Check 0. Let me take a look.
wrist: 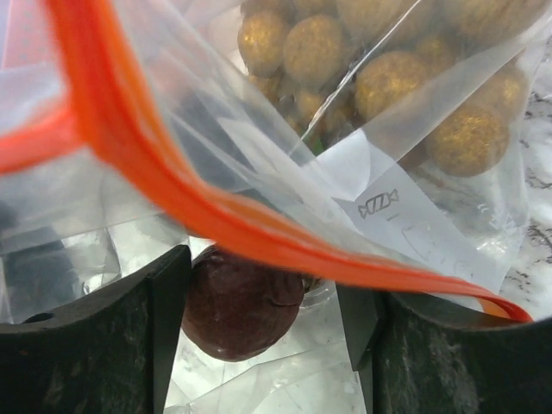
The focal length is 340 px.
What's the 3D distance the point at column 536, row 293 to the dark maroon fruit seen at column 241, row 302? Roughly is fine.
about 11 cm
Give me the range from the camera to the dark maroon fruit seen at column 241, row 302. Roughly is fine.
about 13 cm
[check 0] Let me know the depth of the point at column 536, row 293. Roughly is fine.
about 13 cm
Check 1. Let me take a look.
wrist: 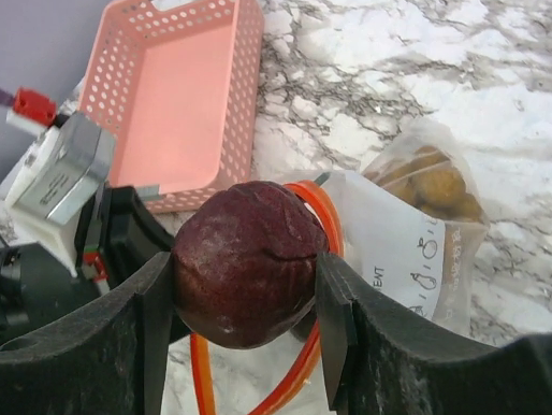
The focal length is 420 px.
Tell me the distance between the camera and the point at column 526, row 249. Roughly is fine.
about 34 cm
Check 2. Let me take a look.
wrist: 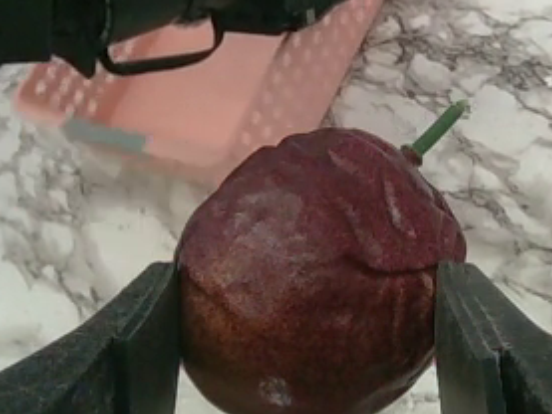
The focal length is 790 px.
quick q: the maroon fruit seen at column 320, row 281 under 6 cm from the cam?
no
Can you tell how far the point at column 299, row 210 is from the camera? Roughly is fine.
about 14 cm
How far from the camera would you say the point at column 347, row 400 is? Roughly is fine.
about 14 cm
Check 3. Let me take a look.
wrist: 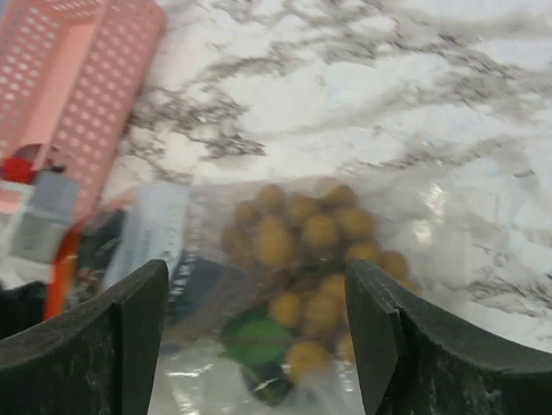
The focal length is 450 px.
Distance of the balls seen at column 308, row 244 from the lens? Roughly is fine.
about 30 cm
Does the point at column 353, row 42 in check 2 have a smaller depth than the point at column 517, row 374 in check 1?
no
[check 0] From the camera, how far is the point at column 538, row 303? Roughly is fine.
about 13 cm
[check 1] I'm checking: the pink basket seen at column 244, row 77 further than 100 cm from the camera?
no
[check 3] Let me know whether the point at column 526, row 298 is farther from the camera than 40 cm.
no
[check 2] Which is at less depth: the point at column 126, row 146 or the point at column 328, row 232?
the point at column 328, row 232
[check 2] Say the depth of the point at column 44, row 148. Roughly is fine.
about 67 cm
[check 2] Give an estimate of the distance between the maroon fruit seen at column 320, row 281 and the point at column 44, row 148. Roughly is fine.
about 58 cm
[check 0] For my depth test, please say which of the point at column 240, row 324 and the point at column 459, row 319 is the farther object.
the point at column 240, row 324
